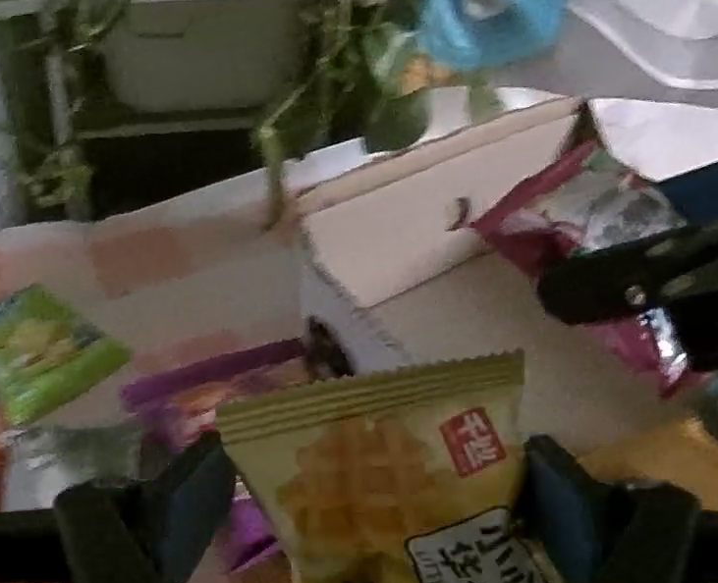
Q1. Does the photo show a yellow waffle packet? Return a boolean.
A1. True

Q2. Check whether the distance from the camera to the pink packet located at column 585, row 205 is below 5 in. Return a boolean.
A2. False

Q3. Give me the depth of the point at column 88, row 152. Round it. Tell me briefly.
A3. Around 25 in.

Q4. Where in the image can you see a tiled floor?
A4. I don't see a tiled floor.

